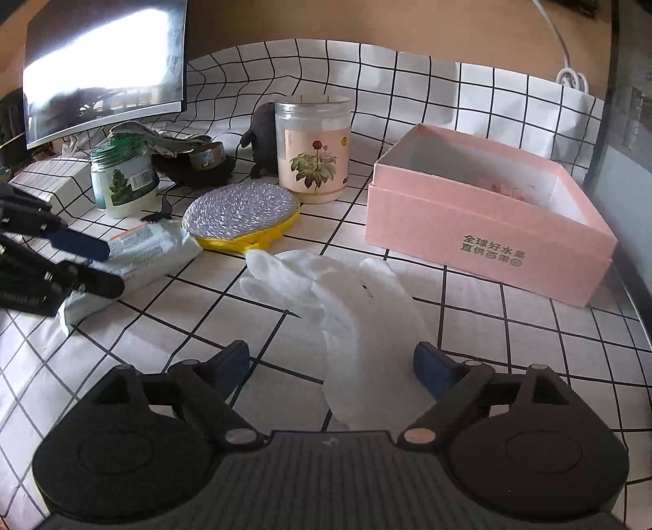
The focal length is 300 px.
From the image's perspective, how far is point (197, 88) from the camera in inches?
16.54

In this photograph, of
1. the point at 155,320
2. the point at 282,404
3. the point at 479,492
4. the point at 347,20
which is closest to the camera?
the point at 479,492

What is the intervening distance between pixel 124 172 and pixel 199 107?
24.6 cm

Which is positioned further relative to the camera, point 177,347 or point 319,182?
point 319,182

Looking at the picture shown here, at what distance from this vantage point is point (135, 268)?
0.19m

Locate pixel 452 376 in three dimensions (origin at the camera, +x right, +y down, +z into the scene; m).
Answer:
(0.043, 0.035, 0.096)

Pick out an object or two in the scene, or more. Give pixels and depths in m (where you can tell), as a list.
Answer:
- clear flower-labelled jar [313,149]
- white glove [359,310]: 0.149 m
- open pink box [485,212]: 0.185 m
- dark plush toy [263,135]: 0.308 m
- small tin [196,163]: 0.310 m
- green-lidded jar [122,179]: 0.255 m

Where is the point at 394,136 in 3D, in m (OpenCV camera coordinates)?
(0.088, -0.188, 0.378)

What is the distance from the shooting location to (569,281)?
0.18m

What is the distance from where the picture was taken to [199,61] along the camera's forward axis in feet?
1.22

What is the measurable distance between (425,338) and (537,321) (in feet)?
0.35

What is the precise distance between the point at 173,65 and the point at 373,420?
17.49 inches

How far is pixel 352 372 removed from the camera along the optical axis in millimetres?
132

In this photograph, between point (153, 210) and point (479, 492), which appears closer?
point (479, 492)

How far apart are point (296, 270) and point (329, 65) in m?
0.33

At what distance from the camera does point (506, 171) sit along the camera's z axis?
31.5 cm

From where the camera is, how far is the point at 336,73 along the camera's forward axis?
34.7 cm

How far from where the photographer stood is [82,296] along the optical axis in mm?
158
